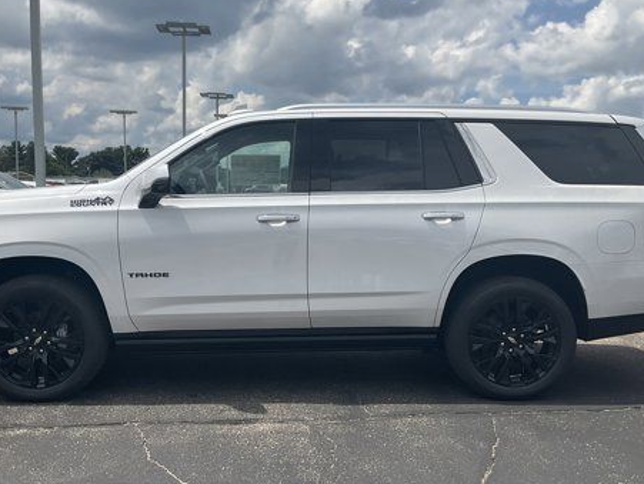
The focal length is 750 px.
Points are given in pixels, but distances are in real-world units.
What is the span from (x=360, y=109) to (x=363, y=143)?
0.26 m

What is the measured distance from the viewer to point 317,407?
16.1ft

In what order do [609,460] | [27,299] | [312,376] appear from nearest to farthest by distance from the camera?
[609,460] → [27,299] → [312,376]

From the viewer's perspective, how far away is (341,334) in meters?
5.02

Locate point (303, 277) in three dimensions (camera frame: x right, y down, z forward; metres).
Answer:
(-0.12, 0.23, 4.88)

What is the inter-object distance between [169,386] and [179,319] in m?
0.77

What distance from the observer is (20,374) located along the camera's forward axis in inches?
194

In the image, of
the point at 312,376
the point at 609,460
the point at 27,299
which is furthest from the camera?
the point at 312,376

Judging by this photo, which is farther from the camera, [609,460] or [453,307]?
[453,307]

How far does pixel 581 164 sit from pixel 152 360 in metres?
3.70

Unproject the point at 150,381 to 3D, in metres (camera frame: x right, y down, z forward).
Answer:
(-1.28, 1.05, 5.52)

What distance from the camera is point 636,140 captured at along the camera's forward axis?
526 centimetres

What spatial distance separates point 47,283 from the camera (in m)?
4.82

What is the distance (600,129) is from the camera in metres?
5.25

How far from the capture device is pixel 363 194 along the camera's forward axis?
496 cm

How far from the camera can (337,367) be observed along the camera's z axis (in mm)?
5966

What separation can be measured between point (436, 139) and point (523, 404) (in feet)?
6.22

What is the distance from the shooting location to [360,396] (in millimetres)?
5182

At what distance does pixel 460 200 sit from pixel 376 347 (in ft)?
3.73

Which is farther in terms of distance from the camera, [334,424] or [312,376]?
[312,376]

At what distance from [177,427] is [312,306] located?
1158 millimetres

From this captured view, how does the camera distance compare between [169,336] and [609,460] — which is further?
[169,336]

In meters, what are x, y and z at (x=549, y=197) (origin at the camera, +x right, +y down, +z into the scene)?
(1.51, -0.29, 5.01)
